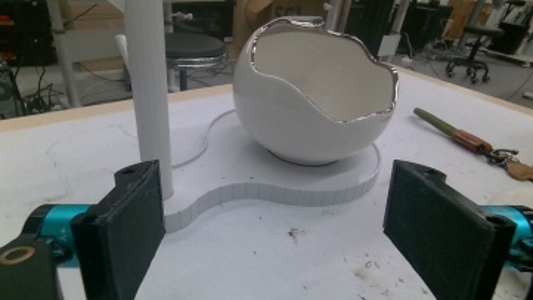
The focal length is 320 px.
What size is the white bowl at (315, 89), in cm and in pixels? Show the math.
Real size ≈ 12.4 cm
Edges: (241, 55), (380, 133)
Size in pixels = √((380 - 241)² + (133 - 55)²) = 159 px
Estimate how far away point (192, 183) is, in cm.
24.5
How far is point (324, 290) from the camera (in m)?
0.19
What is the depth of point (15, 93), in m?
1.31
